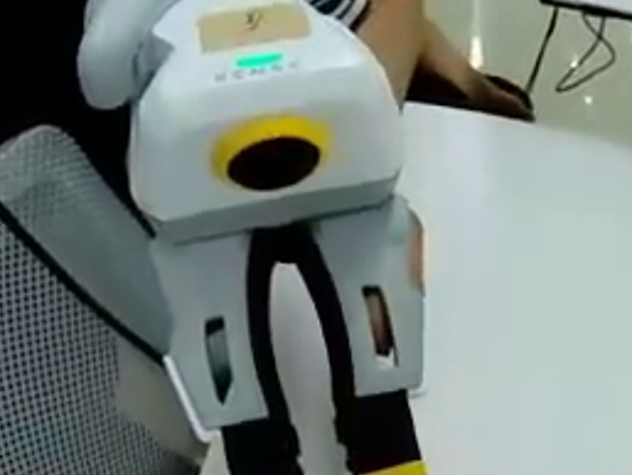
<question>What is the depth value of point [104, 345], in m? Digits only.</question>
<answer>0.24</answer>
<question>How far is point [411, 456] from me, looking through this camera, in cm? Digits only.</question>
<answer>14</answer>
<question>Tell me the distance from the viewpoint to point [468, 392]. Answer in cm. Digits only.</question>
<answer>28</answer>
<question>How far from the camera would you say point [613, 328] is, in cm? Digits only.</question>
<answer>31</answer>
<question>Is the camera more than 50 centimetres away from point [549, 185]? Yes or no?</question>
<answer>No.</answer>
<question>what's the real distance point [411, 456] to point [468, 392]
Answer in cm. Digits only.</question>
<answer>15</answer>
